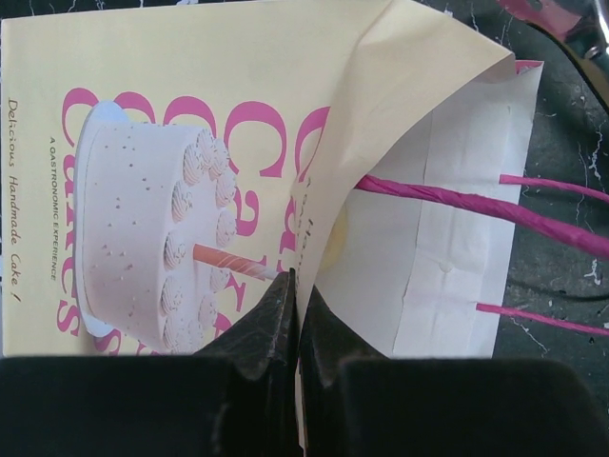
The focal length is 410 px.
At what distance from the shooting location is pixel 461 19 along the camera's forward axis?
0.853ft

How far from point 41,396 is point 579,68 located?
25.4cm

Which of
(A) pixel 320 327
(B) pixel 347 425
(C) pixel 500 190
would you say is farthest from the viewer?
(C) pixel 500 190

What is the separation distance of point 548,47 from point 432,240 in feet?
0.45

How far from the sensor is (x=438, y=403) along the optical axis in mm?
31

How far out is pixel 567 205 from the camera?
0.831 ft

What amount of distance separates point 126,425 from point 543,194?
0.922ft

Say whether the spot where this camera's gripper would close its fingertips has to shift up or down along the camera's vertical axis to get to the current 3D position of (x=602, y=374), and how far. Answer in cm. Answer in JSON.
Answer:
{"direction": "down", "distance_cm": 7.2}

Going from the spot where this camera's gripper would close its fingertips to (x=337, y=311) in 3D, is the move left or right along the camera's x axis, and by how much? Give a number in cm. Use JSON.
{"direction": "right", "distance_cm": 2.4}

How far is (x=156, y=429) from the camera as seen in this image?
0.03m

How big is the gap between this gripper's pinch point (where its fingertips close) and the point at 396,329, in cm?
13.5

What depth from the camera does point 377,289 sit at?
0.875ft

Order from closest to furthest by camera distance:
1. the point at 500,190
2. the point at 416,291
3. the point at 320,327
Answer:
the point at 320,327, the point at 500,190, the point at 416,291

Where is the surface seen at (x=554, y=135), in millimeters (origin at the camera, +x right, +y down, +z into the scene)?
(153, -57, 251)

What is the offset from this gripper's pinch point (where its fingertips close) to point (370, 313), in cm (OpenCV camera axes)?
(4.6, 3.5, 11.6)

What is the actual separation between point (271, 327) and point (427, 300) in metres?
0.18

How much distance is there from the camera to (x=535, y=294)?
0.26 metres

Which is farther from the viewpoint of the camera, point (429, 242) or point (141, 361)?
point (429, 242)

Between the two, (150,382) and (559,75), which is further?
(559,75)

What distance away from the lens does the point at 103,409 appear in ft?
0.10

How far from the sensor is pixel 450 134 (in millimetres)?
234

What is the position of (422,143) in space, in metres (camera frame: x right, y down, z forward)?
(0.068, -0.049, 0.238)

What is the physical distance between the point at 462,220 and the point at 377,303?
7.4 cm

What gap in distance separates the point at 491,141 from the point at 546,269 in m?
0.09

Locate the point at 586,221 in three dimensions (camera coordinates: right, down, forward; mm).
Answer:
(174, -4, 251)

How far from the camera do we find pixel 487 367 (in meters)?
0.03
